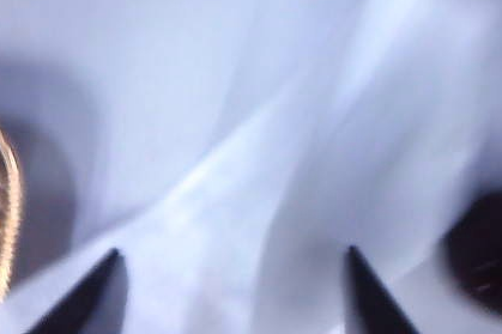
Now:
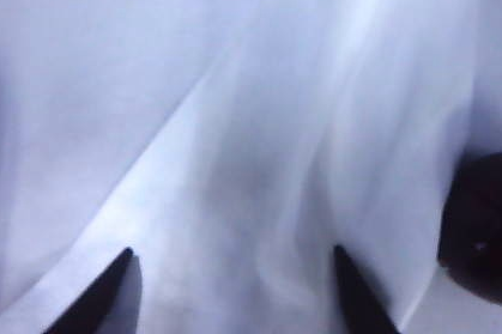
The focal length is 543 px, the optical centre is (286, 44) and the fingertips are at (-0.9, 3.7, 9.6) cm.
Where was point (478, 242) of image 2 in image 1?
[480, 265]
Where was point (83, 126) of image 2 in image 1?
[156, 145]
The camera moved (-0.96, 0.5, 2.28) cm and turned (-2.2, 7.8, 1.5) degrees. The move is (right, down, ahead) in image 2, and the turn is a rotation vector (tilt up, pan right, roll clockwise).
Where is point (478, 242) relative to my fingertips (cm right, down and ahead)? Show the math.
Match in image 1: (480, 265)
Lens distortion: small
Corrected for the turn = (480, 265) rotated by (2.2, -7.8, -1.5) degrees = (403, 229)
Parallax in x = 403 − 478 = -75 px
Pixels from centre = 403 − 286 = 117 px
Depth = (focal length × move right − pixels from centre × move ahead) / parallax = (543 × (-0.96) − 117 × 2.28) / (-75) = (-521.28 − 266.76) / (-75) = -788.04 / (-75) = 10.5 cm
Right of the camera = (x − centre x) × depth / focal length = (478 − 286) × 10.5 / 543 = 3.7 cm
Down from the camera = (y − centre y) × depth / focal length = (242 − 44) × 10.5 / 543 = 3.8 cm
Offset = (right, down, depth) − fingertips = (3.7, 3.8, 10.5) − (-0.9, 3.7, 9.6) = (4.6, 0.1, 0.9) cm
Is that point where the fingertips would close? maybe
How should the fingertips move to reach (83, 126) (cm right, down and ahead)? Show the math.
Match in image 1: (156, 145)
Lens distortion: small
Corrected for the turn = (156, 145) rotated by (2.2, -7.8, -1.5) degrees = (78, 132)
Parallax in y = 132 − 126 = 6 px, too small to triangulate
Depth by eye ≈ 12.8 cm
Right of the camera = (x − centre x) × depth / focal length = (83 − 286) × 12.8 / 543 = -4.8 cm
Down from the camera = (y − centre y) × depth / focal length = (126 − 44) × 12.8 / 543 = 1.9 cm
Offset = (right, down, depth) − fingertips = (-4.8, 1.9, 12.8) − (-0.9, 3.7, 9.6) = (-3.9, -1.8, 3.2) cm
Is that point where the fingertips would close? no
